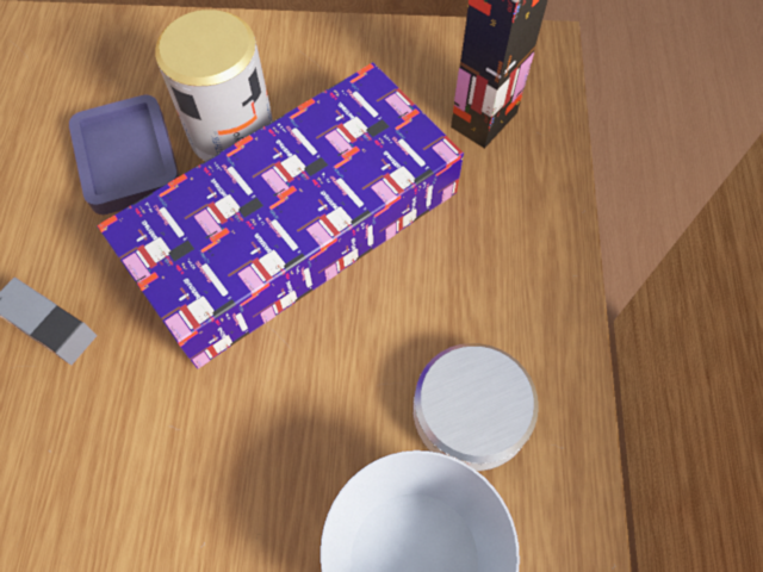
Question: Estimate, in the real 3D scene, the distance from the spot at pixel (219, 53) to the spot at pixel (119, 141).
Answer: 147 mm

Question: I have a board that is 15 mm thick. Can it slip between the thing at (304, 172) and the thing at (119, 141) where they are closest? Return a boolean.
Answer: True

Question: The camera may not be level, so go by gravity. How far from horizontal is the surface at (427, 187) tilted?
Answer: 90°

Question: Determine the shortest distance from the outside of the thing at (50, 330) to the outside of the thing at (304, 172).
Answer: 47 mm

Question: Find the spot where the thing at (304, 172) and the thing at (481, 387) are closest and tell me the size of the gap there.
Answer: 108 mm

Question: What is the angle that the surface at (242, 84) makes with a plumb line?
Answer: 0°

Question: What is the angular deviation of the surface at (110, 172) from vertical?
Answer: 90°

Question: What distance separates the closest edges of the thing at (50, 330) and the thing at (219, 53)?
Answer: 169 mm

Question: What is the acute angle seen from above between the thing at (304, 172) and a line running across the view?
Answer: 38°

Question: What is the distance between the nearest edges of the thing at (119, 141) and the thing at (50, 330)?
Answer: 82 mm

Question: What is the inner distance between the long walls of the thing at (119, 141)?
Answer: 59 mm

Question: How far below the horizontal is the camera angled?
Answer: 65°

